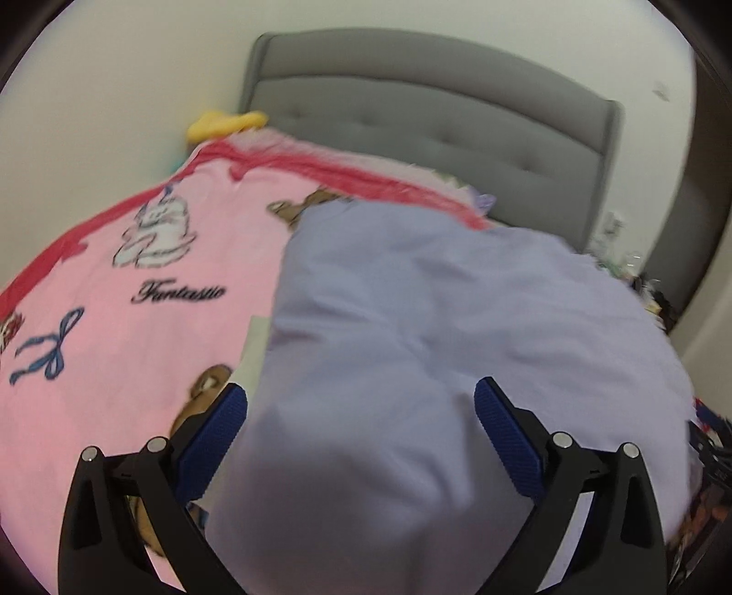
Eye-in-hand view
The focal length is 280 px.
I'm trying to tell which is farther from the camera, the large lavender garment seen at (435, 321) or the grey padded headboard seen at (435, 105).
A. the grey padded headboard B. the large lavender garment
A
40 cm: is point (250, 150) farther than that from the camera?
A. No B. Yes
B
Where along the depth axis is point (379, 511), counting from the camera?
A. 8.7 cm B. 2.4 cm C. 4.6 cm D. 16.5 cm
A
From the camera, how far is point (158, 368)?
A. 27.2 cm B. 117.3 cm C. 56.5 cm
A
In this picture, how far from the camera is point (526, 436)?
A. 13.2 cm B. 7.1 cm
B
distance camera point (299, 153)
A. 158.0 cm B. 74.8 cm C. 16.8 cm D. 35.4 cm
B
